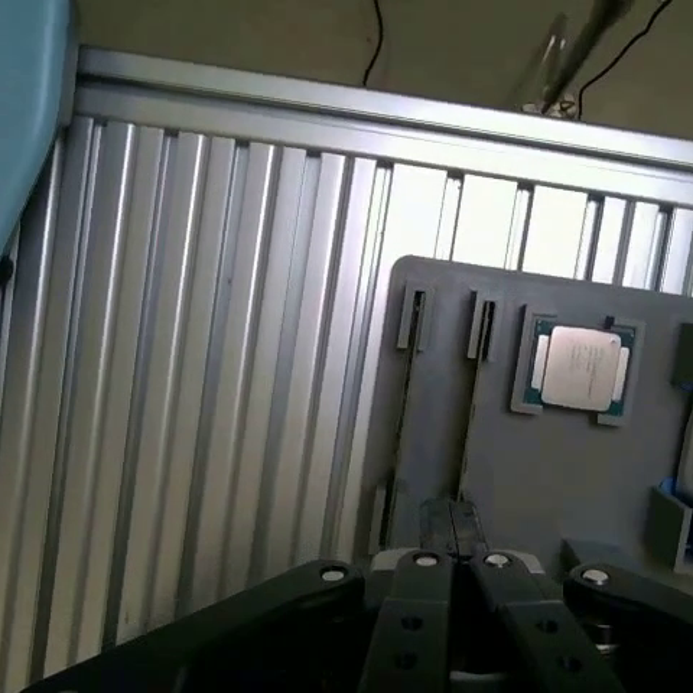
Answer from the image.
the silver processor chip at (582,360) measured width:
3.8 cm.
